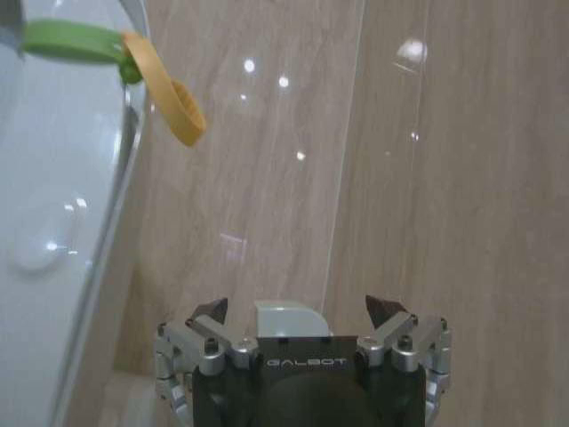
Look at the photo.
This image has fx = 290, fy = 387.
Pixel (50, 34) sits 24 centimetres from the camera.
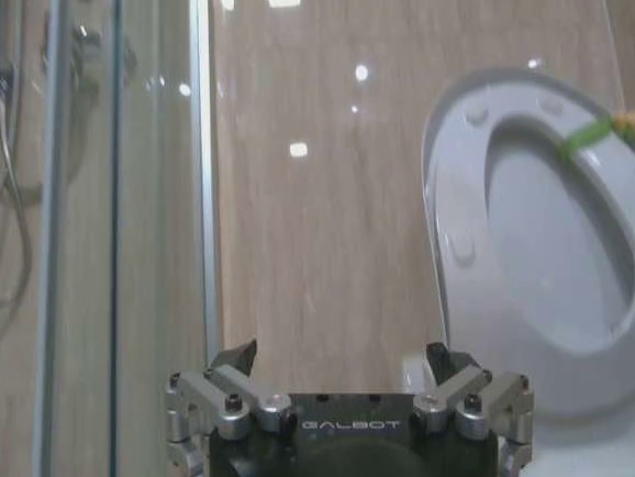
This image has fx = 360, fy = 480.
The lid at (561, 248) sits 57 centimetres from the camera.
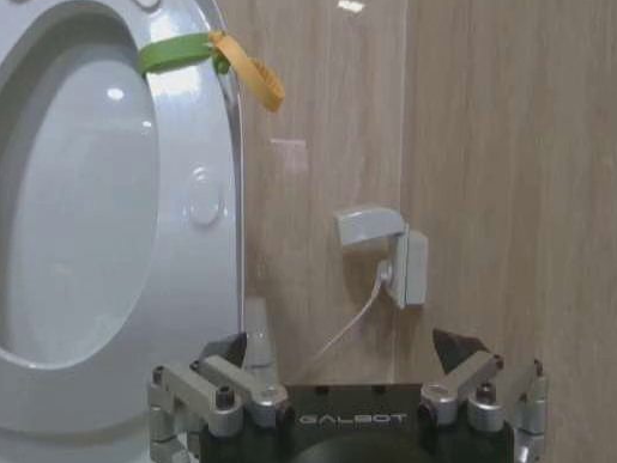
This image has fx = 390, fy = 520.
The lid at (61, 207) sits 46 centimetres from the camera.
